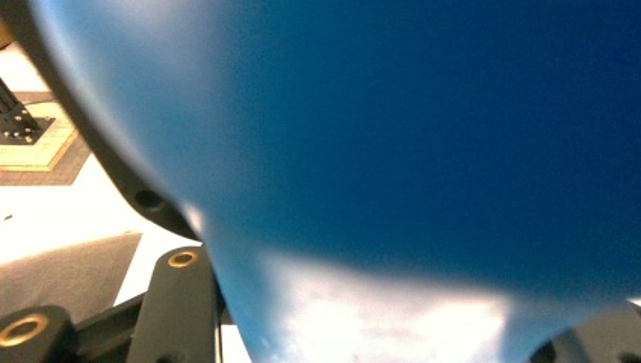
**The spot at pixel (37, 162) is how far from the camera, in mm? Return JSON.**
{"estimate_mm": 1372}

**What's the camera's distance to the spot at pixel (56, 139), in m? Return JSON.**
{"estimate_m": 1.475}

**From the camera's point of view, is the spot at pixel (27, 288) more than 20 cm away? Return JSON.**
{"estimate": true}

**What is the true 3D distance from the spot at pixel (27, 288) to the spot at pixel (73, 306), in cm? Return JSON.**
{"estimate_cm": 5.1}

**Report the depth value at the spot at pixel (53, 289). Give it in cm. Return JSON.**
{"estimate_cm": 34.6}

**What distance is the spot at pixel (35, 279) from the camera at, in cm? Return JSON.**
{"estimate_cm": 34.8}

